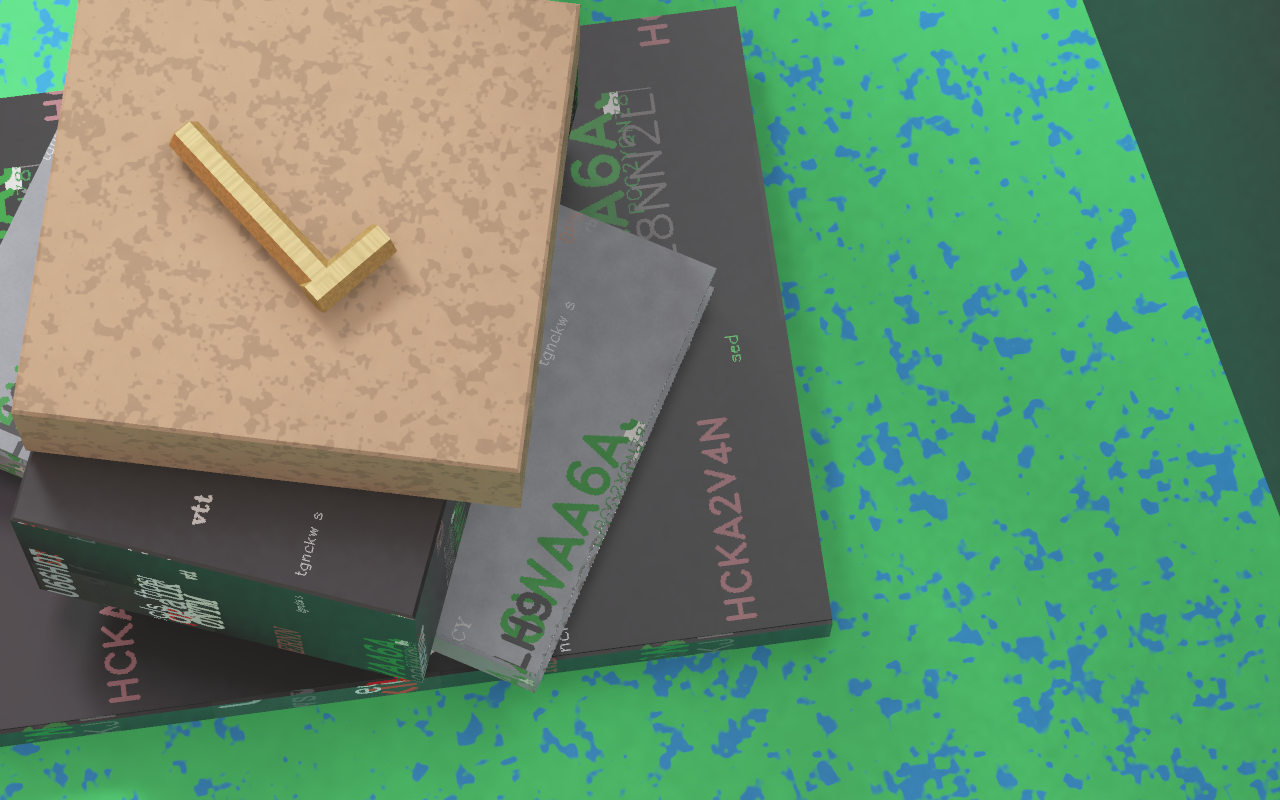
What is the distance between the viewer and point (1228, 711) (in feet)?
3.857

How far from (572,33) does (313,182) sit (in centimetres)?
7.2

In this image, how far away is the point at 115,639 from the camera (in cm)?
116.0

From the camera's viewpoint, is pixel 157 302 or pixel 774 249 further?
pixel 774 249

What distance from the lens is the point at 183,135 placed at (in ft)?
3.500

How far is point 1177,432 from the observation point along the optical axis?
1.197 meters

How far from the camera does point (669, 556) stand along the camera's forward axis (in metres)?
1.169

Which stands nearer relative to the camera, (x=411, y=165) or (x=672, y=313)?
(x=411, y=165)

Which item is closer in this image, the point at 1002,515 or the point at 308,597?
the point at 308,597

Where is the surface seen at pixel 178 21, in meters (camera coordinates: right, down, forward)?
(-0.110, -0.090, 1.083)

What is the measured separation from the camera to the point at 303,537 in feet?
3.547

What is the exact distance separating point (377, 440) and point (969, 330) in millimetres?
212

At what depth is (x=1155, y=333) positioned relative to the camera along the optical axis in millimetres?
1204

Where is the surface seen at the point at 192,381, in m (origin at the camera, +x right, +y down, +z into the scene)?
(-0.104, -0.004, 1.058)

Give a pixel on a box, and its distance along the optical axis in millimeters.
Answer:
(339, 156), 1074 millimeters

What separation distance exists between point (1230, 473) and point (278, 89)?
0.926 feet

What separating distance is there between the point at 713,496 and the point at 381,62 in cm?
16.1

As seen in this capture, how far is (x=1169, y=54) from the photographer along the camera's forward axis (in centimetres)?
115.6
